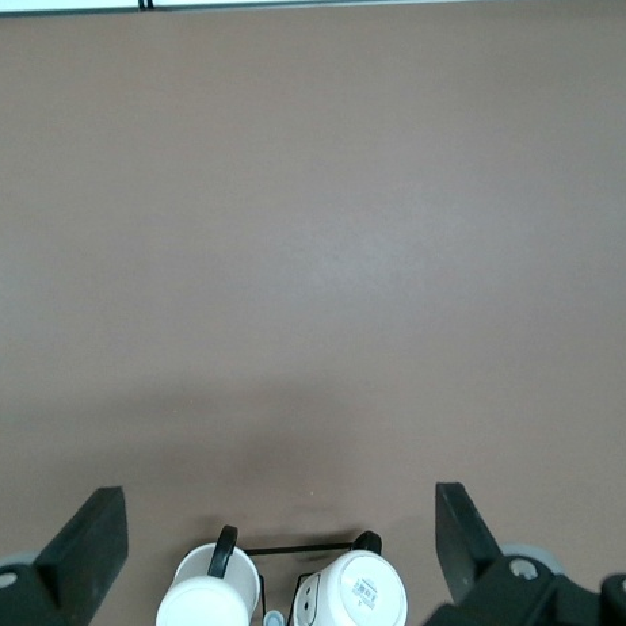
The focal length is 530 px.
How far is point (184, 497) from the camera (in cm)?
63.3
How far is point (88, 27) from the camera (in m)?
0.629
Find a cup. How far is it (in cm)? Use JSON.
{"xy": [214, 588], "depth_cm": 48.0}
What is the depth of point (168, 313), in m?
0.633
